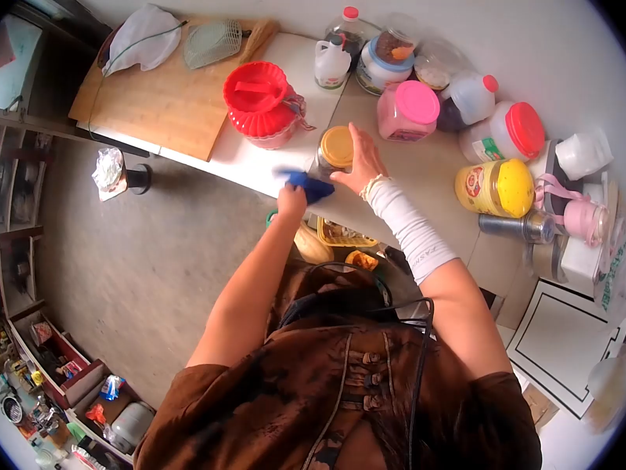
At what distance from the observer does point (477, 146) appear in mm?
560

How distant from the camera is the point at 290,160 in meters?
0.63

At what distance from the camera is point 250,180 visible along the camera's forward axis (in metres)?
0.62

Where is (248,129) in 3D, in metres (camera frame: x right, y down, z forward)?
(-0.138, -0.230, 0.475)

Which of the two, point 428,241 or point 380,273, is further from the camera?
point 380,273

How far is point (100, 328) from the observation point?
140.5 centimetres

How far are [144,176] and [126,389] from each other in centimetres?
208.4

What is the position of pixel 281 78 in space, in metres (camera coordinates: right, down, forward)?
(-0.059, -0.306, 0.398)

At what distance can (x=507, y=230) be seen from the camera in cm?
53.2

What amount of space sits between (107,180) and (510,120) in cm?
161.5

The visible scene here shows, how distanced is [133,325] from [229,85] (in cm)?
192.4

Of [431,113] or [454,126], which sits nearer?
[431,113]

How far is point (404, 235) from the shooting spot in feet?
1.23

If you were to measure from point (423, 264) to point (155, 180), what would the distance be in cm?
156.8

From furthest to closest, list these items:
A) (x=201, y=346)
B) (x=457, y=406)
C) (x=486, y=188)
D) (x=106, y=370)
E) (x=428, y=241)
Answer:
(x=106, y=370), (x=486, y=188), (x=428, y=241), (x=201, y=346), (x=457, y=406)

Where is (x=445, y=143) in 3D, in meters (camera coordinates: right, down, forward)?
(0.452, -0.304, 0.682)

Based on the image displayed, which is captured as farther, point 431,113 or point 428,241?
point 431,113

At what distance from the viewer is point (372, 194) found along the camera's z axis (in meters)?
0.41

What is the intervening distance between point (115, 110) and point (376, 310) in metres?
0.99

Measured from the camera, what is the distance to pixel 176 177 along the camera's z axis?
4.201 feet

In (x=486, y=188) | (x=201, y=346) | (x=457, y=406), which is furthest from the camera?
(x=486, y=188)

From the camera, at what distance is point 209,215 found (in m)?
1.32

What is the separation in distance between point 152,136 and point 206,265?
92.5cm
